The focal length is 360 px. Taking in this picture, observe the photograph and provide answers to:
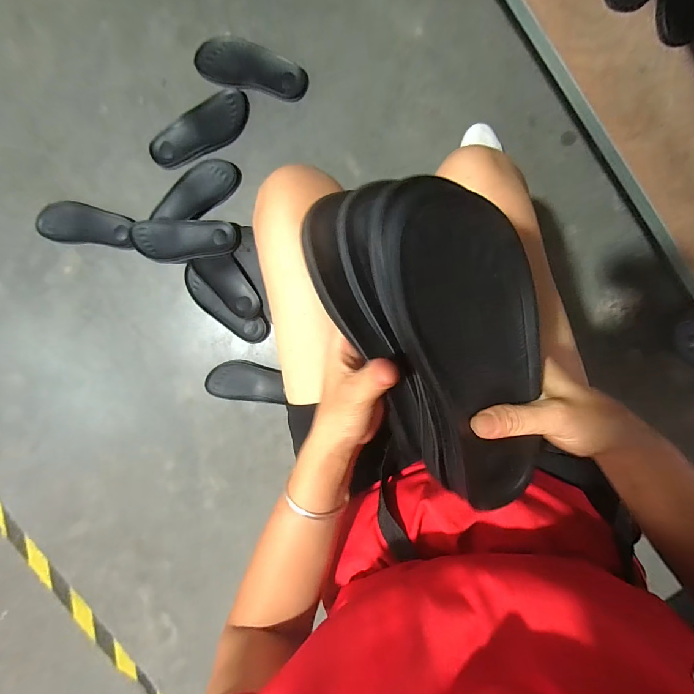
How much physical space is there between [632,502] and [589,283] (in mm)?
625

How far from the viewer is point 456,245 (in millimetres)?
210

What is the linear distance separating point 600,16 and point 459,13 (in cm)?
28.1

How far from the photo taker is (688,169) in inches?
23.29

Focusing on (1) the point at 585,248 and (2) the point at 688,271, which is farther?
(1) the point at 585,248

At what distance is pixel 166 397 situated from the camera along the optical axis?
2.811ft

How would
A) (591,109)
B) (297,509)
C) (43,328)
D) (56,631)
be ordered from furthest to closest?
(56,631), (43,328), (591,109), (297,509)

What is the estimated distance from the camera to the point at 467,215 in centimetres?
20.6

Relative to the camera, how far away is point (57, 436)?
855mm

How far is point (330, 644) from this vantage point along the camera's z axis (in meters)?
0.21

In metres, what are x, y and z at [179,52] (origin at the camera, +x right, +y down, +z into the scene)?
(-0.352, -0.618, 0.747)

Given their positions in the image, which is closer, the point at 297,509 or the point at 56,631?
the point at 297,509

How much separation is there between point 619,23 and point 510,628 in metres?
0.84

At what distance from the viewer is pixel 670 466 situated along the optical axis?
10.33 inches

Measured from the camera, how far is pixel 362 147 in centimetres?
77.1

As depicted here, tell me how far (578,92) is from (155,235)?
0.81m

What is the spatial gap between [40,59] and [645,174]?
1.21m

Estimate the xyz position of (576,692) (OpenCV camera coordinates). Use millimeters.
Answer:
(120, 180, 185)

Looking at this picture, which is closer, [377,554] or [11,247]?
[377,554]

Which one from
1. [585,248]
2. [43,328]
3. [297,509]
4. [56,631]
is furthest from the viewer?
[56,631]

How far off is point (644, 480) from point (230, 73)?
94.7 cm

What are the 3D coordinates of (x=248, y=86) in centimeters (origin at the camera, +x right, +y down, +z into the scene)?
(-20.8, -55.2, 75.4)

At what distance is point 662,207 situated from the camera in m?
0.60
